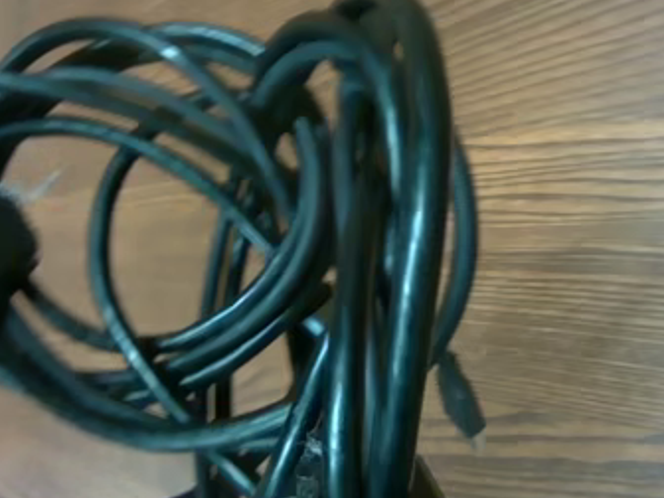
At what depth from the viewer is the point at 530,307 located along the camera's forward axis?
0.36 m

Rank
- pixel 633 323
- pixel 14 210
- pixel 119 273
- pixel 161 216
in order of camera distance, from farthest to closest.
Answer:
pixel 119 273, pixel 161 216, pixel 633 323, pixel 14 210

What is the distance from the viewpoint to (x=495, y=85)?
397 millimetres

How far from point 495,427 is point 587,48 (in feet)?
0.74

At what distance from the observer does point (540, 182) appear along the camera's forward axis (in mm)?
366

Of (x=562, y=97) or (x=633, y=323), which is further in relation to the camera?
(x=562, y=97)

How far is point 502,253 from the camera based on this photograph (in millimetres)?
378

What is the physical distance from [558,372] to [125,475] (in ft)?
1.47

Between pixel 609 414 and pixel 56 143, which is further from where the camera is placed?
pixel 56 143

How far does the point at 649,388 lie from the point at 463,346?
11.1 centimetres

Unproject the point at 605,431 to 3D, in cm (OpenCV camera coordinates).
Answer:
(14.3, 9.5, 32.2)

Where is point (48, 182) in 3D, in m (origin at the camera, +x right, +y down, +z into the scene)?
(-0.349, -0.082, 0.826)

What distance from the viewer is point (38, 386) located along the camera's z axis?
143 mm

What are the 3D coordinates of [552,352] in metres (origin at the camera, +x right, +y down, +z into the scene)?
(0.123, 0.058, 0.348)

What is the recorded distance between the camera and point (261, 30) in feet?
1.87

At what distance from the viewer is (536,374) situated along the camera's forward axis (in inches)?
13.89

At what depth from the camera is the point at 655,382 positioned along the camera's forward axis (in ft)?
1.01

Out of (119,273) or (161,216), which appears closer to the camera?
(161,216)

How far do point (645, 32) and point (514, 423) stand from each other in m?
0.23

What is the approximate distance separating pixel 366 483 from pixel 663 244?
0.950ft

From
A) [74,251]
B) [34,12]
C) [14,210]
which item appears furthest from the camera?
[34,12]

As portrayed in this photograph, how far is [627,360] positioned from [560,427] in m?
0.05

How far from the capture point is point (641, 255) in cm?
32.1
